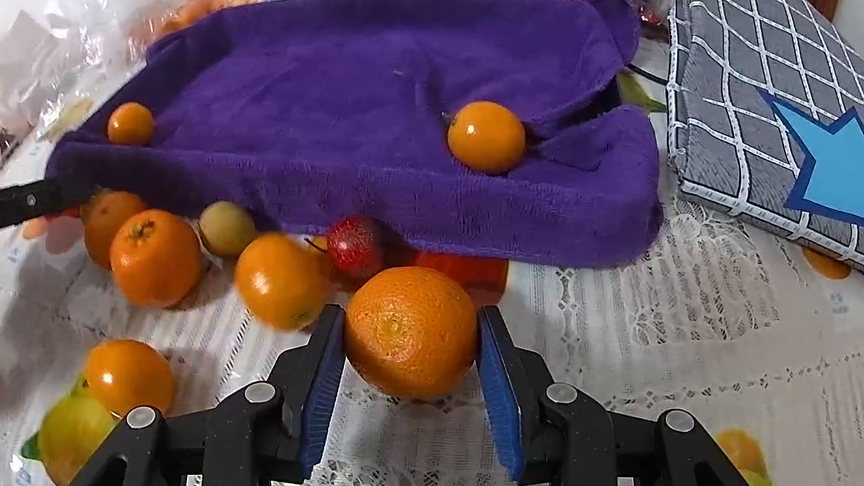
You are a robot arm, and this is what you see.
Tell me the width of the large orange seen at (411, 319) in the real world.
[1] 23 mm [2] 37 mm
[2]
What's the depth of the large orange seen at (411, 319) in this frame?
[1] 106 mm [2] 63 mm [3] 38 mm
[1]
